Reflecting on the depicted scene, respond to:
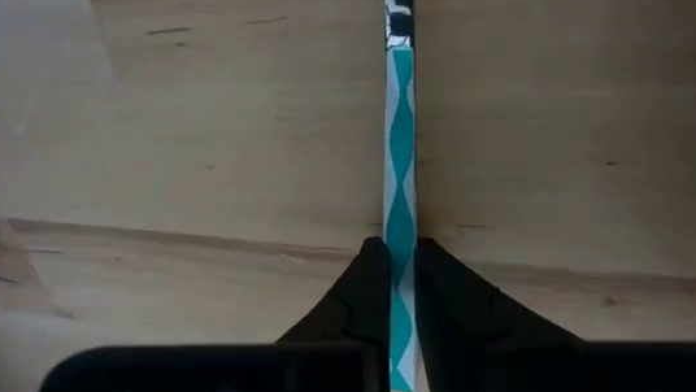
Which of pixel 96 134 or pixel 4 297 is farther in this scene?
pixel 4 297

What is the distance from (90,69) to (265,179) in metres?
0.05

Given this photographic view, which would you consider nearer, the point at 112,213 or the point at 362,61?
the point at 362,61

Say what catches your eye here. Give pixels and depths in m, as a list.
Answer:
- teal-and-white patterned handle (400, 148): 0.097 m

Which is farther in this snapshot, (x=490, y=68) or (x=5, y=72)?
(x=5, y=72)

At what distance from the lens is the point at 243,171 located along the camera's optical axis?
116 millimetres

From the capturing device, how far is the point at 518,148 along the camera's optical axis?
3.71 inches

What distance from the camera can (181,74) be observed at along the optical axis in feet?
0.35

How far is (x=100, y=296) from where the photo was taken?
160 millimetres

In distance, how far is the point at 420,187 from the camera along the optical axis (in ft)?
0.34

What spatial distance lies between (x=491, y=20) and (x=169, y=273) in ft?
0.41

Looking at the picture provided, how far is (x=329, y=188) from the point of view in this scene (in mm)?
112

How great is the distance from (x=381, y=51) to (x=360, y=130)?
0.064 feet

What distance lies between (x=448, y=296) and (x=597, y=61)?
2.20 inches

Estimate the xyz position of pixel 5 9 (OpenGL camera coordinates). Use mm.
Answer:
(-87, 47, -108)

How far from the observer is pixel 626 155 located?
8.9cm

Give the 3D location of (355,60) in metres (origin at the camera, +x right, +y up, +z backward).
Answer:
(0.002, 0.030, -0.094)

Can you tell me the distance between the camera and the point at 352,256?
12.2 cm
